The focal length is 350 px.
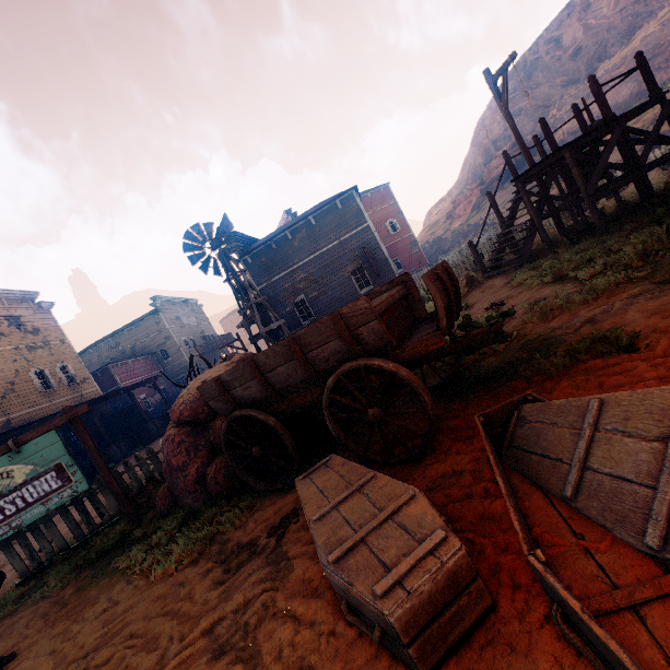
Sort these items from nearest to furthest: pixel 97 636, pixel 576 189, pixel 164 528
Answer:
pixel 97 636
pixel 164 528
pixel 576 189

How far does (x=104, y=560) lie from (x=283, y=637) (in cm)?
477

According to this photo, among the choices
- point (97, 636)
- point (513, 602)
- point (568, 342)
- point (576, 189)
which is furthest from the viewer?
point (576, 189)

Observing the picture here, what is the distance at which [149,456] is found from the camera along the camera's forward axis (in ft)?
23.0

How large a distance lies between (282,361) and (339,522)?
192cm

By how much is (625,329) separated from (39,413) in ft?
88.4

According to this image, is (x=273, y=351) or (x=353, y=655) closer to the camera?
(x=353, y=655)

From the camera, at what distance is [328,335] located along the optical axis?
3501 mm

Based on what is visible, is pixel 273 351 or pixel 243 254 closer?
pixel 273 351

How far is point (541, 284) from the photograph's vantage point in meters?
7.41

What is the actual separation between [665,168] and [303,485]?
18.3 meters

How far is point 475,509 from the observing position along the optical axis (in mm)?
2346

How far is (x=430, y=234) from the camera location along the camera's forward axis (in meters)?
60.4

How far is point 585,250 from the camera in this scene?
806cm

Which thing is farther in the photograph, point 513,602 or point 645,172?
point 645,172

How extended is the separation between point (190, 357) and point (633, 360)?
7773 mm

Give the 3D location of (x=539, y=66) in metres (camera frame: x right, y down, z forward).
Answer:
(34.10, -44.85, 59.06)

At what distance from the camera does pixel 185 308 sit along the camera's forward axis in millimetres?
47446

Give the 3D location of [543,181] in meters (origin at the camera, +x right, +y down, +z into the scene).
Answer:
(6.10, -4.47, 10.28)

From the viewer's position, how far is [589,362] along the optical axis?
3.38 meters

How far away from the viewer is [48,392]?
21.9 m

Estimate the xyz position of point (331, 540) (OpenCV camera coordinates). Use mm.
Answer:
(-20, 1295, 2183)

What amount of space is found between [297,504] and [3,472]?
510 centimetres
